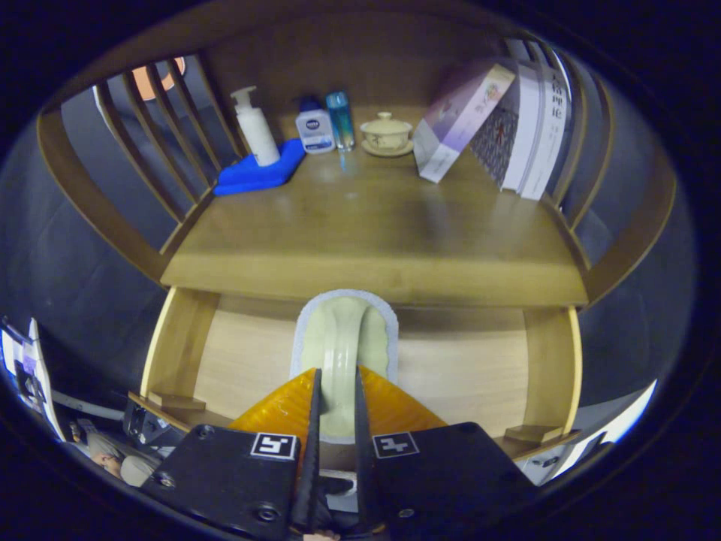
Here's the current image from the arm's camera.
Q: I'd like the distance from the camera to the point at [316, 424].
[A] 11 cm
[B] 8 cm
A: [B]
Q: Find the depth of the pale-green brush seen at [342, 338].
[A] 13 cm
[B] 20 cm
[C] 47 cm
[D] 31 cm
A: [A]
Q: From this vantage point, how far off is the point at [506, 219]?
[A] 25 cm
[B] 44 cm
A: [A]
Q: Give the 3D distance separating the pale-green brush seen at [342, 338] and the point at [220, 381].
[A] 28 cm
[B] 66 cm
[C] 43 cm
[D] 18 cm
A: [A]
